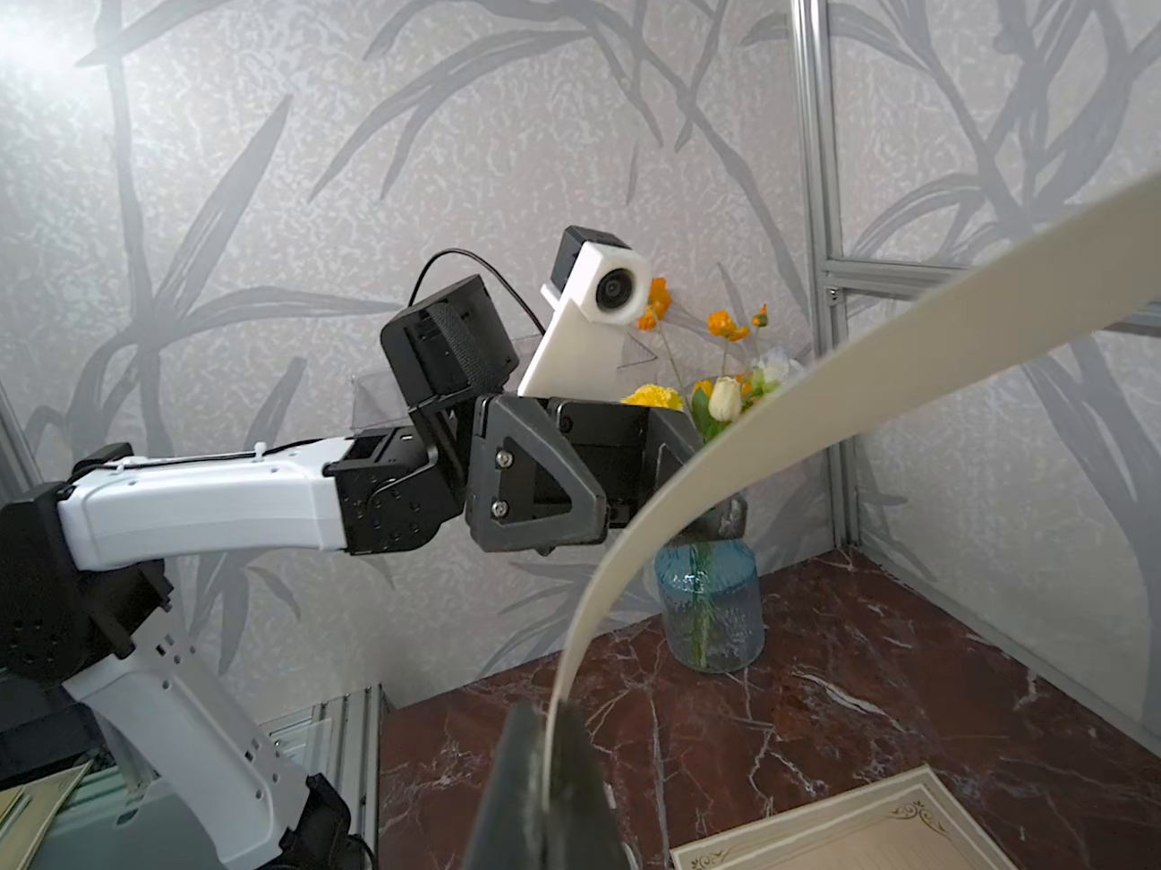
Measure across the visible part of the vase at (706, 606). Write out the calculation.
Real size ≈ 11.6 cm
Edges: (662, 612), (760, 600)
Size in pixels = sqrt((760 - 662)^2 + (612 - 600)^2) = 99 px
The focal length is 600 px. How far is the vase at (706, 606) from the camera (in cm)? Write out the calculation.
Depth = focal length * real size / size in pixels = 600 * 11.6 / 99 = 70.3 cm
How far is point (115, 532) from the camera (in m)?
0.363
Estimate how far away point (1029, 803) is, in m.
0.525
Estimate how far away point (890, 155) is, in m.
0.706
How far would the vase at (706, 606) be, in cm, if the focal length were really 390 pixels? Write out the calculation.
Depth = focal length * real size / size in pixels = 390 * 11.6 / 99 = 45.7 cm
